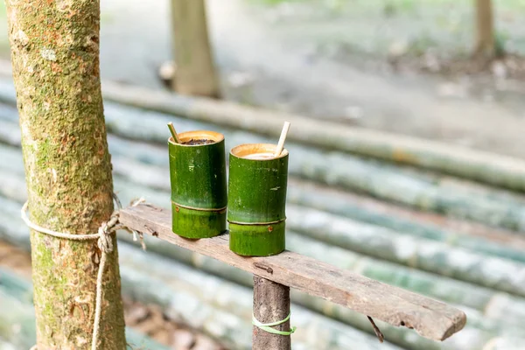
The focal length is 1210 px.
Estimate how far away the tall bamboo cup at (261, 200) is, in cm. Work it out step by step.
Opposite edges: (259, 143), (255, 256)
Actual size ≈ 14.1 cm
Size in pixels = √((259 − 255)² + (256 − 143)²) = 113 px
Distance = focal length × actual size / size in pixels = 1210 × 14.1 / 113 = 151.0 cm
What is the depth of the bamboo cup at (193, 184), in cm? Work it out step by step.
Opposite edges: (196, 130), (201, 238)
Actual size ≈ 13.8 cm
Size in pixels = √((201 − 196)² + (238 − 130)²) = 108 px
Distance = focal length × actual size / size in pixels = 1210 × 13.8 / 108 = 154.6 cm
